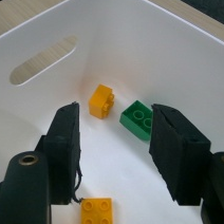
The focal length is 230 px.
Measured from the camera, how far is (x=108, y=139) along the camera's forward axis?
294 mm

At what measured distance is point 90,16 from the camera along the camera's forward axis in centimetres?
23.3

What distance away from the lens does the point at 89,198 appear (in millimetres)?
238

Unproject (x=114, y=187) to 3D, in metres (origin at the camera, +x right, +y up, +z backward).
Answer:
(0.003, -0.086, -0.266)

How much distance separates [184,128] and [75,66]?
0.216 metres

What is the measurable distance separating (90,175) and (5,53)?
16.3 cm

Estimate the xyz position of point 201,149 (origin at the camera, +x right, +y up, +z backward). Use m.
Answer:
(0.027, -0.011, -0.073)

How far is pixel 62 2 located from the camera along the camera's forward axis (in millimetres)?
201

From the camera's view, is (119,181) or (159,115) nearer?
(159,115)

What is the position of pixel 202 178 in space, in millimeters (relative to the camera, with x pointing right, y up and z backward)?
(29, -21, -76)

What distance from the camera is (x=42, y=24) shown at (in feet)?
0.656

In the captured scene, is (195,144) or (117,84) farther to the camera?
(117,84)

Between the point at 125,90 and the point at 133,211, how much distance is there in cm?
15.0

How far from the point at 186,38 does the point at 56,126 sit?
16.4 centimetres

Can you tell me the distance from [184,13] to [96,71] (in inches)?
9.34

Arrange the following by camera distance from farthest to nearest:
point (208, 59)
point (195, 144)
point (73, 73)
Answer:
point (73, 73), point (208, 59), point (195, 144)

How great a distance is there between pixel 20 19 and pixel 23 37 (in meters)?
0.260

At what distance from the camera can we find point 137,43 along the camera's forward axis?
24.6cm

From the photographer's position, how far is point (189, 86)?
0.234 metres

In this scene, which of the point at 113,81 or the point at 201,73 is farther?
the point at 113,81

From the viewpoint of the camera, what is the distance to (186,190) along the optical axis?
7.9cm

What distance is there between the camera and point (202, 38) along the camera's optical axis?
0.191 meters

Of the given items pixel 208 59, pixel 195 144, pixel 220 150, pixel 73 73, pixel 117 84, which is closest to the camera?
pixel 195 144
